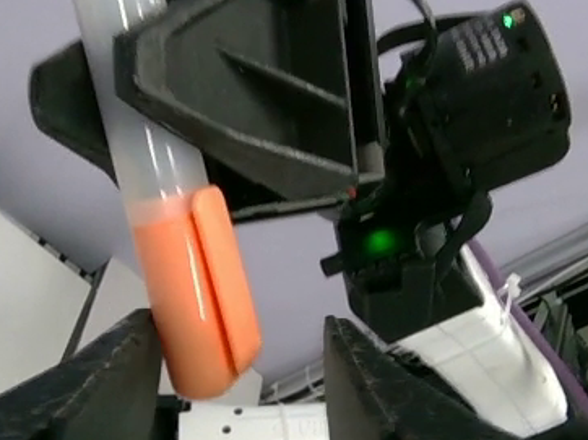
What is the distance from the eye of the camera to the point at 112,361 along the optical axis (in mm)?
106

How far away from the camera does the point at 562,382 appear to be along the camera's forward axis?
17.75 inches

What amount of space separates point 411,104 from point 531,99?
0.045m

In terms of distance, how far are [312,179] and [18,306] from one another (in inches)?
21.10

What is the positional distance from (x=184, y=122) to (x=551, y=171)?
60.4 centimetres

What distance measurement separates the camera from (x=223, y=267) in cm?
13.2

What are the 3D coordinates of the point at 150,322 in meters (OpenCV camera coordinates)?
(-0.031, 0.022, 0.135)

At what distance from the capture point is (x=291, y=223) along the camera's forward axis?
0.714m

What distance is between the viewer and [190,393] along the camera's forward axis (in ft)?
0.436

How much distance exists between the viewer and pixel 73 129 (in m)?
0.123

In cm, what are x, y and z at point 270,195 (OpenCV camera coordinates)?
(-0.7, -0.7, 17.7)

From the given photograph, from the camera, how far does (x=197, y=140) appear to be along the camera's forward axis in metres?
0.134

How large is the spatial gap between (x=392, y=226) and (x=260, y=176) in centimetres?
15.2

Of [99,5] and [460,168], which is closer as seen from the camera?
[99,5]

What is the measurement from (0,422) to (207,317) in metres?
0.056

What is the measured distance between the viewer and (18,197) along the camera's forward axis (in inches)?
27.44

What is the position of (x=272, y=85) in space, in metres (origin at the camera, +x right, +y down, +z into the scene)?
(-0.006, -0.034, 0.164)

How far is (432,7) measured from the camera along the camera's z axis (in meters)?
0.571

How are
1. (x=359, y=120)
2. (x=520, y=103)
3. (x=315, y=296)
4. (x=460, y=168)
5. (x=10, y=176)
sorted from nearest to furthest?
1. (x=359, y=120)
2. (x=520, y=103)
3. (x=460, y=168)
4. (x=10, y=176)
5. (x=315, y=296)

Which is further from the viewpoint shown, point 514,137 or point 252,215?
point 514,137

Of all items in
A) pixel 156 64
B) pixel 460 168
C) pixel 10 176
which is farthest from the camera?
pixel 10 176

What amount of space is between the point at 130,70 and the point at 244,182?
0.064 m

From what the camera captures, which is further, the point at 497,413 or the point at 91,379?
the point at 497,413
